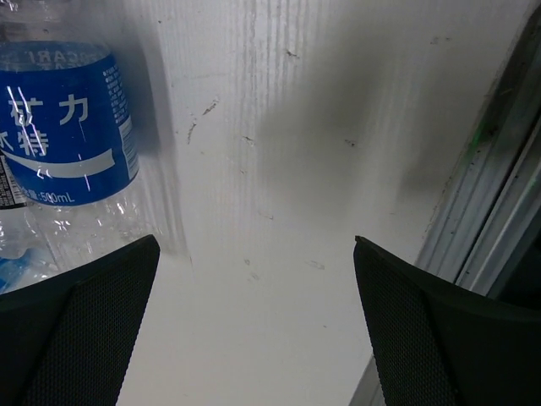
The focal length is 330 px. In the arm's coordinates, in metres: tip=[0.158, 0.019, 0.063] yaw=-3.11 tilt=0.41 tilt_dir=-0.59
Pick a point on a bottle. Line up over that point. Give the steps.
Bottle: at (68, 147)
Going straight down, the gripper lands at: (291, 183)
Gap right in the picture ≈ -0.093 m
Gap up in the picture ≈ 0.033 m
Picture right, in the arm's axes = (cos(yaw), sin(yaw)) = (cos(-3.11), sin(-3.11)) = (-1.000, -0.032)
Picture up, in the arm's axes = (-sin(yaw), cos(yaw)) = (0.032, -1.000)
Move = gap right × picture right + gap up × picture up = -0.093 × (-1.000, -0.032) + 0.033 × (0.032, -1.000) = (0.094, -0.030) m
Target = tip + move = (0.158, 0.019) + (0.094, -0.030) = (0.252, -0.011) m
Length of the move = √(0.094² + (-0.030)²) = 0.099 m
Lined up to begin with (within 0.02 m)? 0.099 ≥ 0.02, so no
